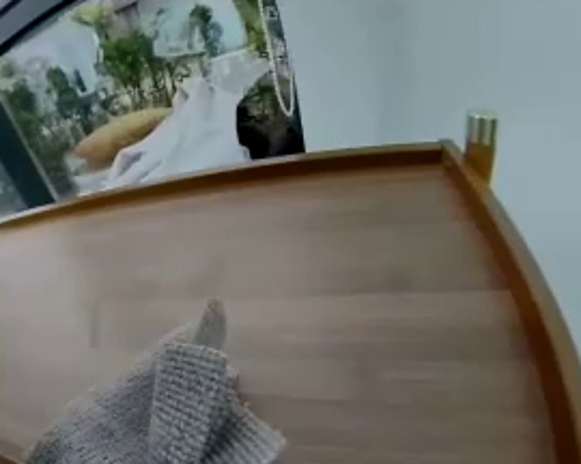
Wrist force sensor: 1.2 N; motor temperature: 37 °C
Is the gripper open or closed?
The gripper's jaws can't be made out clearly enough to tell.
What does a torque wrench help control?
How tightly a fastener is turned
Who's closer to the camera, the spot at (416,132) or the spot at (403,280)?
the spot at (403,280)
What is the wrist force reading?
The wrist force reading is 1.2 N.
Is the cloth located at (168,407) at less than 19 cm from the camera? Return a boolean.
true
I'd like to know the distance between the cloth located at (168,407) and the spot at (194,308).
10.7 cm
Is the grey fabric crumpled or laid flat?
Crumpled
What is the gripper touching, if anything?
Apparently a grey textured cloth
